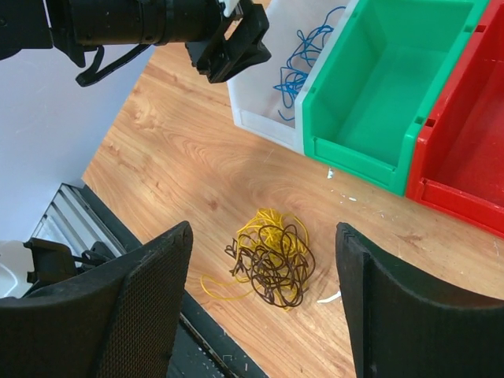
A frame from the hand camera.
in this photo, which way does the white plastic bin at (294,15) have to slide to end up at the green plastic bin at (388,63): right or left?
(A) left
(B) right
(B)
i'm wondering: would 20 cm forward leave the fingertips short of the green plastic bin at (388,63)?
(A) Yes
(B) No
(A)
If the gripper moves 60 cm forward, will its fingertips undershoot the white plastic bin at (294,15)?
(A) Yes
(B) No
(B)
